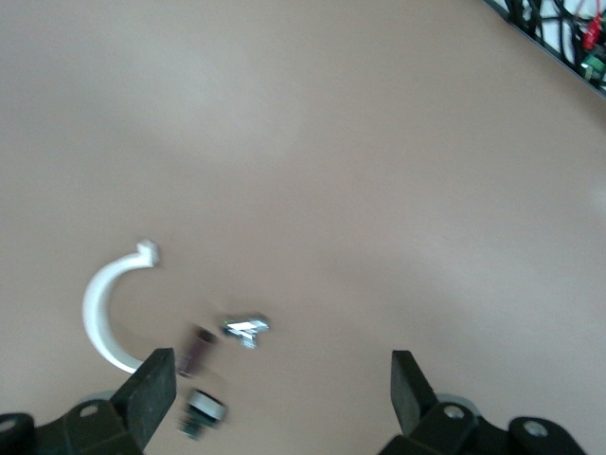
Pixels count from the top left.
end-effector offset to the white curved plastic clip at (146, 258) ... 19.8 cm left, 0.0 cm up, 31.2 cm forward
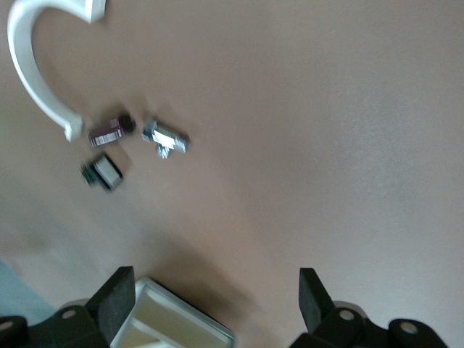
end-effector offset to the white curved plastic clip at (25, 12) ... 21.7 cm left, 22.7 cm up, 15.9 cm forward
